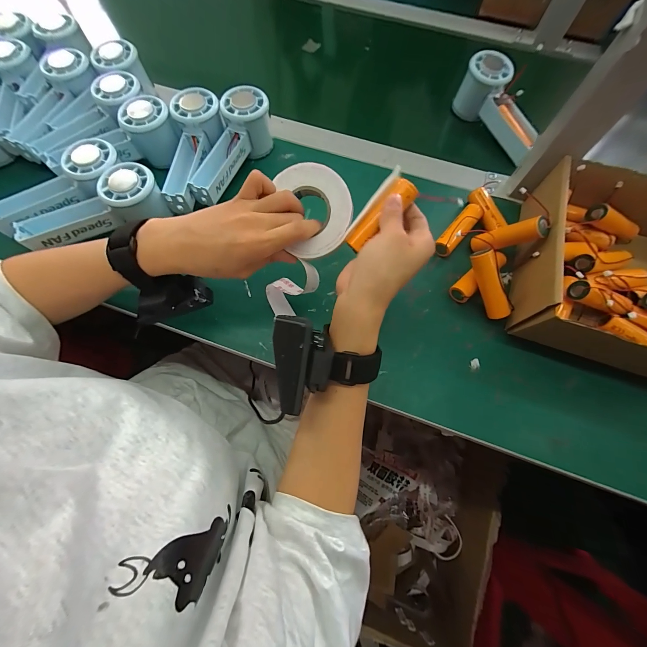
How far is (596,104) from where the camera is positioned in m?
0.263

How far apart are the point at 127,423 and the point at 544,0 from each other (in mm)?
809

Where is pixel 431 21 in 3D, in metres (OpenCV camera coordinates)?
(0.191, -0.531, 0.508)

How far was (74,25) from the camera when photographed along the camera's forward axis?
394 millimetres

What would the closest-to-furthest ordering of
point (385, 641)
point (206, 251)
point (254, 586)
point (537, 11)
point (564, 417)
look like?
point (254, 586), point (206, 251), point (564, 417), point (537, 11), point (385, 641)

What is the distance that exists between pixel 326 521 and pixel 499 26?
79.5cm

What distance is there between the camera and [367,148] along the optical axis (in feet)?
1.355

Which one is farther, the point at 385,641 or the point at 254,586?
the point at 385,641

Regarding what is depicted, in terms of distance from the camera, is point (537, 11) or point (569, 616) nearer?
point (537, 11)

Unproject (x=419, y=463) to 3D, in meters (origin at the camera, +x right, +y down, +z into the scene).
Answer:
(0.242, 0.356, 0.730)

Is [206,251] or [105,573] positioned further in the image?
[206,251]

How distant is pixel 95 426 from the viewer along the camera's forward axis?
193mm

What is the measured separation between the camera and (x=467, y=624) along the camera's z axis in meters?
0.574

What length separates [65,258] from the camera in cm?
26.8

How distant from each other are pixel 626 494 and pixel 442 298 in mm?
240

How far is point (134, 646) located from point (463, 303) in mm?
343

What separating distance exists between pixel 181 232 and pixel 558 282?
13.42 inches

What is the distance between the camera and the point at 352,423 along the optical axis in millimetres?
232

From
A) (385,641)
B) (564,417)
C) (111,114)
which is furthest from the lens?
(385,641)

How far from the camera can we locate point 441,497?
0.728m

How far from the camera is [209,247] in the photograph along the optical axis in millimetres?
226

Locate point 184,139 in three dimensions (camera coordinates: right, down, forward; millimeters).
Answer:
(-170, -225, 352)

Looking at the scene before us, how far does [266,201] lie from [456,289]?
214 mm
